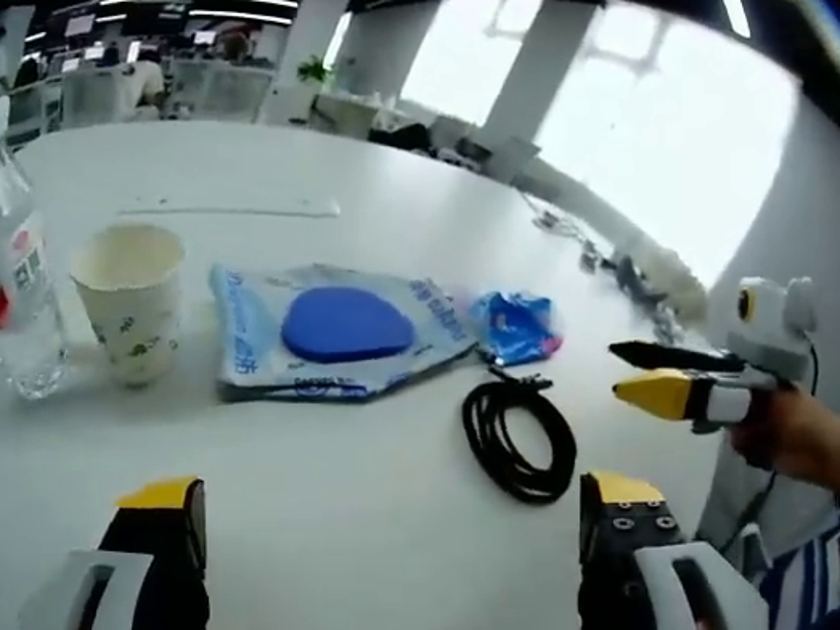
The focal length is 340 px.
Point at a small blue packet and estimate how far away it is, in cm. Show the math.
Position in the image: (516, 325)
Endpoints: (507, 293), (524, 364)
Span in pixels = sqrt((524 - 507)^2 + (364 - 293)^2) = 73 px
True span ≈ 7.6 cm
Distance = focal length * true span / span in pixels = 340 * 7.6 / 73 = 35.4 cm
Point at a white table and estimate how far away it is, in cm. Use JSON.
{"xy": [365, 568], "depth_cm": 14.8}
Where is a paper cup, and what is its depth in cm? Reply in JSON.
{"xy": [134, 301], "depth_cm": 13.3}
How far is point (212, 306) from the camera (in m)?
0.247
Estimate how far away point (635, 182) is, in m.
1.627
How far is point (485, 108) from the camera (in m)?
2.641
